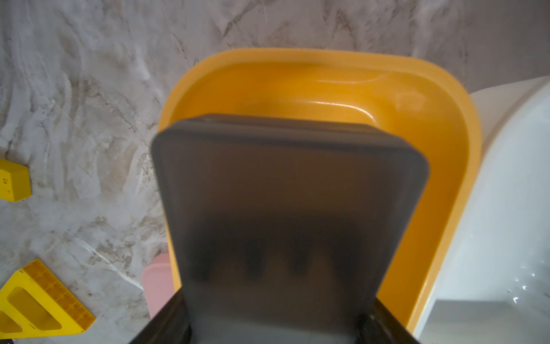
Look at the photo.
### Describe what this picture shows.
A blurry dark object, probably part of the gripper, hangs over an orange-yellow bin on a grey marbled surface, with a white container to the right and small yellow and pink objects to the left.

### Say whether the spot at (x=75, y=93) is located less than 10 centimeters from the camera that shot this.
No.

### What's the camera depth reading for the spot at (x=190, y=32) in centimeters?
14.0

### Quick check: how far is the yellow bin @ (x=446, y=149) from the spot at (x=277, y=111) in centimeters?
10.6

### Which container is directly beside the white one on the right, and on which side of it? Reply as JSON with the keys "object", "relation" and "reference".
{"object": "orange-yellow bin", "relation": "to the left of", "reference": "white container"}

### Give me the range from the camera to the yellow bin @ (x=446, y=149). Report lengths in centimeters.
10.0

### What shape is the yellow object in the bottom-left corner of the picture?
Roughly a triangle, with cut-outs

